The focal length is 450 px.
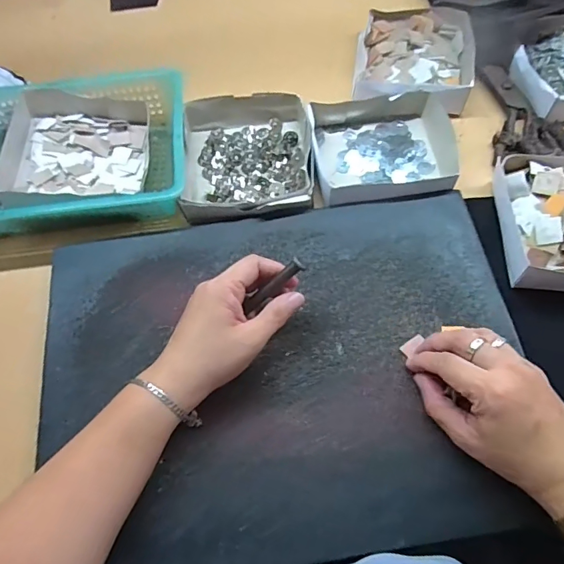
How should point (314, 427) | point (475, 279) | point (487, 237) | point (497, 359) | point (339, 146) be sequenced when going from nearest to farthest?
point (497, 359) → point (314, 427) → point (475, 279) → point (487, 237) → point (339, 146)

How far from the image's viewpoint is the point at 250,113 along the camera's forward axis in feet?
1.68

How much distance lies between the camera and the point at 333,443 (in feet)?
1.15

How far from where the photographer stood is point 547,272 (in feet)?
1.33

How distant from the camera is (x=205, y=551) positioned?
0.32 metres

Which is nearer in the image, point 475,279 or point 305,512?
point 305,512

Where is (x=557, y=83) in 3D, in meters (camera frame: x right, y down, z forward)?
(0.307, -0.221, 0.498)

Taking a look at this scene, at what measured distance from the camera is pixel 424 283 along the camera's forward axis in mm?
407

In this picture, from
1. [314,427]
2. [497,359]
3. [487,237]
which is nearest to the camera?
[497,359]

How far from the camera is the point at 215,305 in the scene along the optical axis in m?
0.33

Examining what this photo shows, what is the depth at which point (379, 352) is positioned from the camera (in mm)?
380

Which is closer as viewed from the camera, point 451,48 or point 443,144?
point 443,144

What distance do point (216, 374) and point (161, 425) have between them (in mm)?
52

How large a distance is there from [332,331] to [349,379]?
1.73 inches

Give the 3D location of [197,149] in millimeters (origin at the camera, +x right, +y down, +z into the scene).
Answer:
(-95, -149, 506)

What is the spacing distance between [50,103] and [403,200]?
1.276ft

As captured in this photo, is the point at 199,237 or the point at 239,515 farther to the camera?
the point at 199,237

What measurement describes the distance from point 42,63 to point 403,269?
0.54 metres

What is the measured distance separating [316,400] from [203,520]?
123mm

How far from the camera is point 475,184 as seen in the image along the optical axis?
0.48 meters

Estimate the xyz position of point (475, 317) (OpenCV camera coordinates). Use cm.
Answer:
(17.0, 3.1, 39.4)

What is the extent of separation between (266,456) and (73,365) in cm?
18.2

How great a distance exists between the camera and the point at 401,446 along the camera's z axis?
34.9 cm
